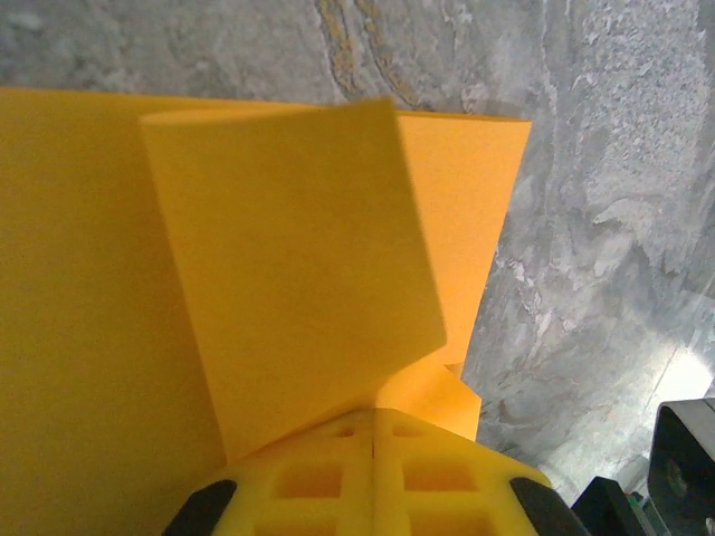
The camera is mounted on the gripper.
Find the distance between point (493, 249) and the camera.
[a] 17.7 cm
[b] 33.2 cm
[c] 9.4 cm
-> [c]
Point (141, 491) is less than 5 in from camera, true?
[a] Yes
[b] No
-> [a]
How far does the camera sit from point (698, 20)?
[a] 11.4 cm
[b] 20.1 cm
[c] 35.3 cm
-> [a]
